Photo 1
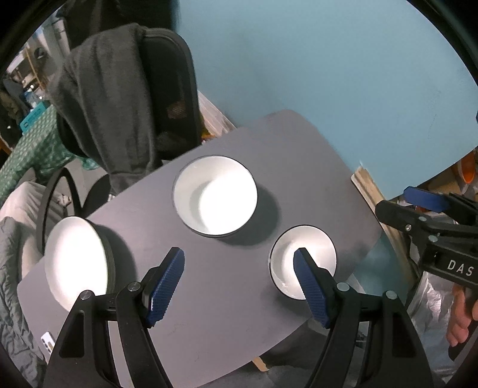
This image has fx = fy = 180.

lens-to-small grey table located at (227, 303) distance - 25 centimetres
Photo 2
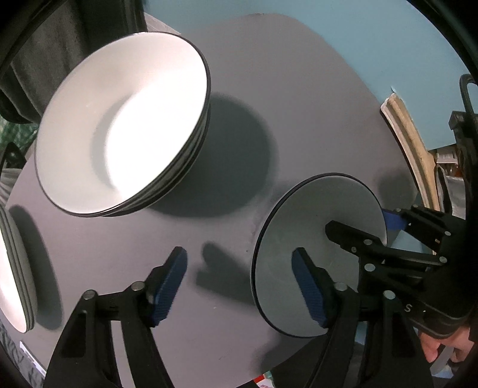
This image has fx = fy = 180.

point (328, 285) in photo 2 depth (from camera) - 7 centimetres
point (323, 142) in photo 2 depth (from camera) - 16 centimetres
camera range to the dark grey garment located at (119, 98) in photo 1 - 28 centimetres
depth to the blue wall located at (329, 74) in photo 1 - 28 centimetres
